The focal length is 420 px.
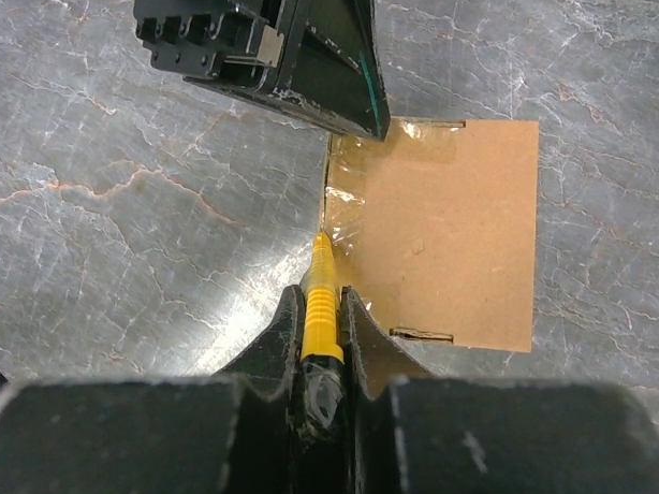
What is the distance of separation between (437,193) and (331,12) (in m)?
0.096

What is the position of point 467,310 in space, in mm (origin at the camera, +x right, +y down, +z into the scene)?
(65, 30, 196)

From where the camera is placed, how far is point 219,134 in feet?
0.943

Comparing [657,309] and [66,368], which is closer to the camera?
[657,309]

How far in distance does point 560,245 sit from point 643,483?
0.826ft

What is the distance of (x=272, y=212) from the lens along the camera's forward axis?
276 mm

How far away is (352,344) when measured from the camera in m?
0.095

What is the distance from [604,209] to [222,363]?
10.04 inches

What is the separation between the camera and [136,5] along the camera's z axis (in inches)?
5.96

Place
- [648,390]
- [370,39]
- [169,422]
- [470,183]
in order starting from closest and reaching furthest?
[169,422] → [370,39] → [470,183] → [648,390]

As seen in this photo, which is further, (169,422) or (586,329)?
(586,329)

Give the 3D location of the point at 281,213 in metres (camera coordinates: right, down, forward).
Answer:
(-0.031, -0.022, 0.276)

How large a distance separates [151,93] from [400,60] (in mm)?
176

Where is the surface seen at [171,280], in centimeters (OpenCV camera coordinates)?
(-10.6, 2.3, 28.0)

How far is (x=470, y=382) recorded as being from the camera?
1.36 inches

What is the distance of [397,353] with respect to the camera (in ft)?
0.294

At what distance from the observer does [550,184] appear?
0.257 metres

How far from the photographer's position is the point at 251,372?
8.0cm

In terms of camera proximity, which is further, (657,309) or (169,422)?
(657,309)

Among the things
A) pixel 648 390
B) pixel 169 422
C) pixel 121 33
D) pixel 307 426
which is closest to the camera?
pixel 169 422

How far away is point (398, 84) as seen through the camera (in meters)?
0.276

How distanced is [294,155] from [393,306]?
0.429ft

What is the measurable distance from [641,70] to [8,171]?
17.14 inches
